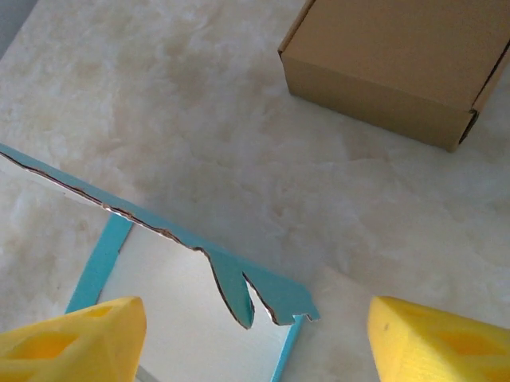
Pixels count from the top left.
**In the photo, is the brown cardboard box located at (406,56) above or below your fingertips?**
above

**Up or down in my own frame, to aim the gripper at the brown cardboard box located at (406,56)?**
up

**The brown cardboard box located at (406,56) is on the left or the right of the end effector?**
right

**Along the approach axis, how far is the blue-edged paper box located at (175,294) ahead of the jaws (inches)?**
5.8 inches

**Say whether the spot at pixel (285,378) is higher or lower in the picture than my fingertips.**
lower

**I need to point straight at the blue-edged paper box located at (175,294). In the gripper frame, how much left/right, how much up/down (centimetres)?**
left by 7.2 centimetres, down by 13.4 centimetres

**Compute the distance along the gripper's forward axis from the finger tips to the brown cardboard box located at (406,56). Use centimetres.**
16.6 centimetres

